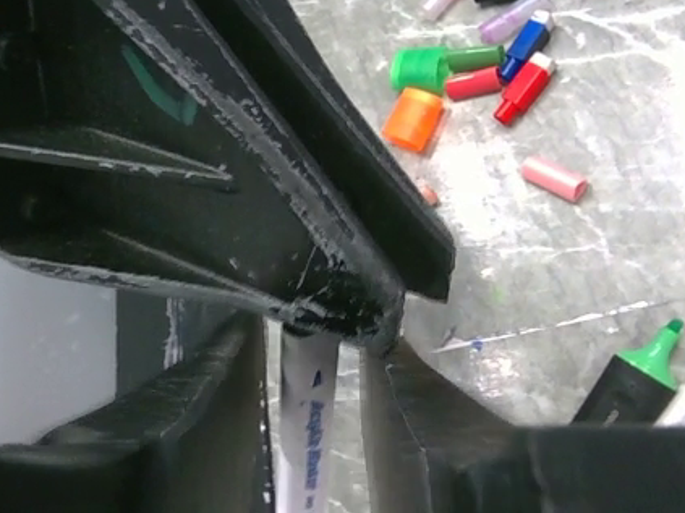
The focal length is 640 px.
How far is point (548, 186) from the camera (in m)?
0.317
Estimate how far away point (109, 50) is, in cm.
10.6
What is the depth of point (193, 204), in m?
0.115
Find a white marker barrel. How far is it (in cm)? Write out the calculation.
Pixel: (303, 479)
Edge pixels: (280, 447), (327, 451)
Size in pixels = √((327 − 280)² + (451 − 447)²) = 47 px
Actual size ≈ 1.0 cm
Depth = focal length × actual size ÷ size in pixels = 640 × 1.0 ÷ 47 = 13.6 cm
